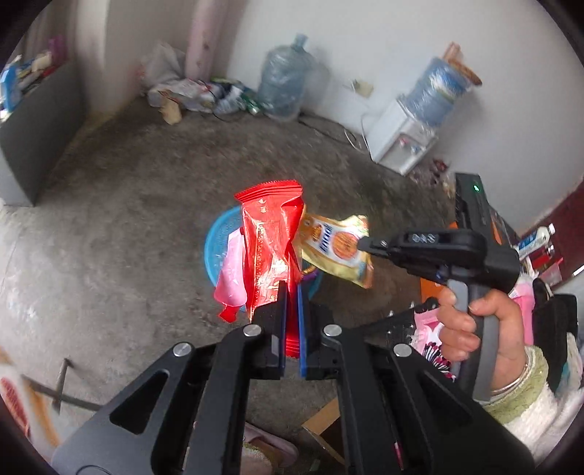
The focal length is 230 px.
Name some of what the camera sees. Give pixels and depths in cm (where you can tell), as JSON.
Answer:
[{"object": "water jug", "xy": [285, 80]}, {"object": "red wrapper", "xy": [270, 249], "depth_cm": 14.9}, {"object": "dispenser", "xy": [401, 143], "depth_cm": 107.4}, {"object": "basket", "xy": [215, 249], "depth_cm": 43.4}, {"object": "concrete floor", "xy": [145, 204], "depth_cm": 63.3}]

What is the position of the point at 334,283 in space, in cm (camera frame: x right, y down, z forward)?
(13.6, 17.0, 73.3)

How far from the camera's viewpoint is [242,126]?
976 mm

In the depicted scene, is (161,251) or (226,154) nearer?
(161,251)

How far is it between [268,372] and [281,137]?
1.09m

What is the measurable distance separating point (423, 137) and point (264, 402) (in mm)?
1361

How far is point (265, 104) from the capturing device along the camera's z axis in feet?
3.40

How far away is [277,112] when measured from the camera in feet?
3.49

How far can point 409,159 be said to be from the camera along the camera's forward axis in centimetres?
115.9

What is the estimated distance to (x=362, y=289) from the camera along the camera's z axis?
0.76m

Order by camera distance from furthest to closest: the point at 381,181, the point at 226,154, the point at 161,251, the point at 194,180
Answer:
the point at 381,181 > the point at 226,154 > the point at 194,180 > the point at 161,251

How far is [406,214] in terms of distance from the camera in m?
1.08

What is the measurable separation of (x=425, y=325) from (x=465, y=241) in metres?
0.30

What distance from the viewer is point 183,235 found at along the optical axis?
63.3cm

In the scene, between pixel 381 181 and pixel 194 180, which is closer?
pixel 194 180

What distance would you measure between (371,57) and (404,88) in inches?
10.70

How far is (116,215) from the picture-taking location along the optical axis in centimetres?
57.3

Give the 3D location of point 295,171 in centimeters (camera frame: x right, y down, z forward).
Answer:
(0.9, -26.1, 93.3)
